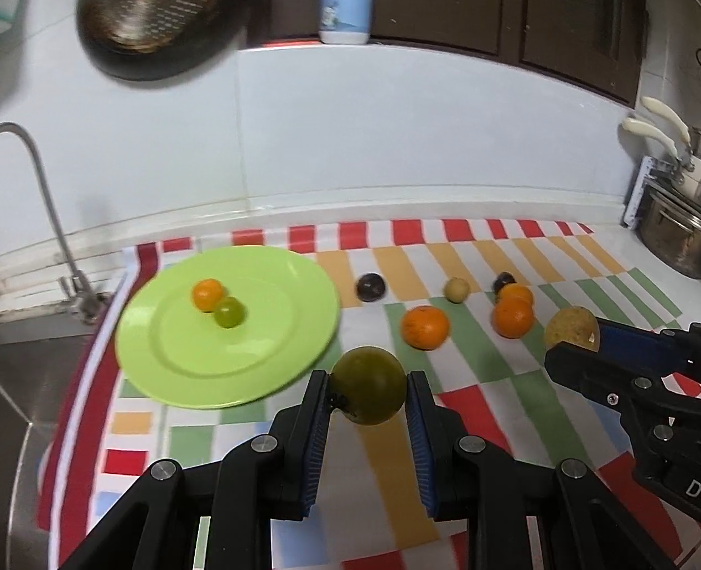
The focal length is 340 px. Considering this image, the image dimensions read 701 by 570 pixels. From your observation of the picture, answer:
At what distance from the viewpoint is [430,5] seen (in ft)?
1.120

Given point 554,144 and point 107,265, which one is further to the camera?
point 554,144

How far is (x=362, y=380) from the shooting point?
11.0cm

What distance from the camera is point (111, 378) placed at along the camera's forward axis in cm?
24.8

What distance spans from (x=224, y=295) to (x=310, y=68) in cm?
26.1

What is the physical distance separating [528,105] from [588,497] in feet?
1.627

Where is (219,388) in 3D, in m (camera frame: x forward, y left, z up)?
(0.235, 0.099, -0.077)

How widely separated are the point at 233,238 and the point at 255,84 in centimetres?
18.7

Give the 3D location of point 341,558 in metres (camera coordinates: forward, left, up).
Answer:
(0.150, 0.007, -0.158)

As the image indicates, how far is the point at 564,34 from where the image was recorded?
37.0cm

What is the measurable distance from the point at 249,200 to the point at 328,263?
13.0cm

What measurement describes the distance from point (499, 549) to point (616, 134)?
679mm

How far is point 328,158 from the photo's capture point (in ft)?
1.293

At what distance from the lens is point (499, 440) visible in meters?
0.211

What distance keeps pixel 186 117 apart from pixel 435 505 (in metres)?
0.410

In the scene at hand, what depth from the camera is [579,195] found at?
500 mm

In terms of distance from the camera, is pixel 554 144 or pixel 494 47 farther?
pixel 554 144

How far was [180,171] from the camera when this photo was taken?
360 mm

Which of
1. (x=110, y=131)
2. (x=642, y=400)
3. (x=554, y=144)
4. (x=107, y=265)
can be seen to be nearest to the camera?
(x=642, y=400)

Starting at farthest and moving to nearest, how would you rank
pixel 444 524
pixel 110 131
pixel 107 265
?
pixel 107 265 > pixel 110 131 > pixel 444 524

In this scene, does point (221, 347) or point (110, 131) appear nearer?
point (221, 347)

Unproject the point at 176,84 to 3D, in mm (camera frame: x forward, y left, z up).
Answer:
(296, 196, 223)

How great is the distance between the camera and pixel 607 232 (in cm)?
49.9
